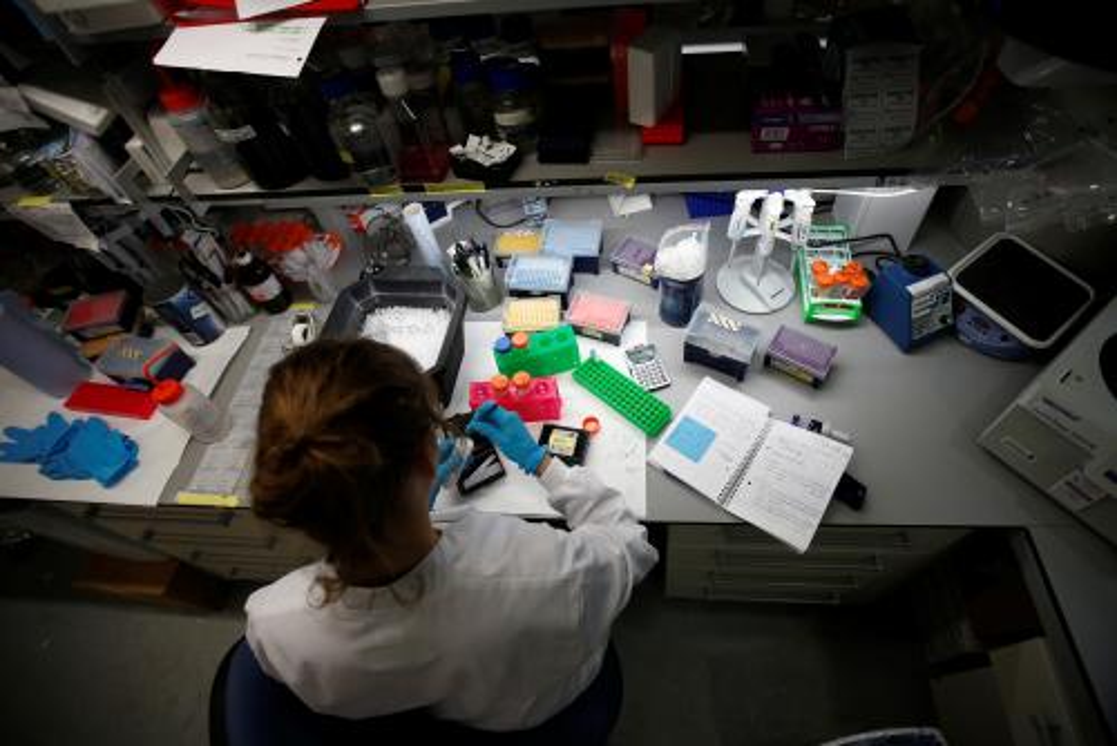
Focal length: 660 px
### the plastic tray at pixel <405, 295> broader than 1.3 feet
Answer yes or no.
No

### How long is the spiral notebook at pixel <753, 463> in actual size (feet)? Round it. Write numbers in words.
One foot

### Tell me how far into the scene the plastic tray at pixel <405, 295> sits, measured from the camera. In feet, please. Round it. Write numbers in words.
Four feet

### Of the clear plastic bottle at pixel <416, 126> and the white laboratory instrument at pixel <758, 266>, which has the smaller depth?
The clear plastic bottle

